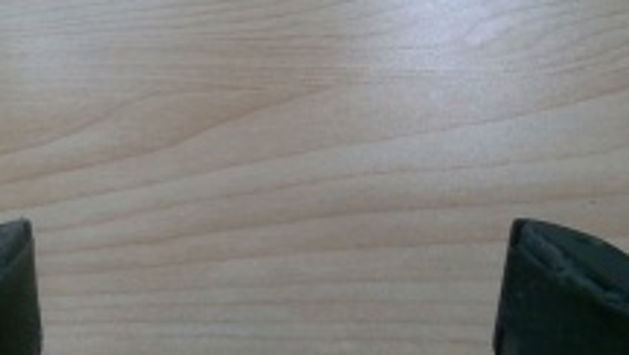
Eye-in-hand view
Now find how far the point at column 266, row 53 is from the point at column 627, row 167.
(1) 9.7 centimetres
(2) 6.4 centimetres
(1)
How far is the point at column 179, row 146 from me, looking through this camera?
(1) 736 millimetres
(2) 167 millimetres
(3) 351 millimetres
(2)
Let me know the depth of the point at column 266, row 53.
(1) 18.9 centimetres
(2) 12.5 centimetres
(1)
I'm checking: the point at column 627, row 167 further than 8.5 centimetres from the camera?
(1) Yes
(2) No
(1)
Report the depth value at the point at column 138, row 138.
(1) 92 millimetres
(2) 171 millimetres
(2)
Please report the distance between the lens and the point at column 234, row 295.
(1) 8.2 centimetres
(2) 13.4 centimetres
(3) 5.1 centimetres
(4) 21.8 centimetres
(2)
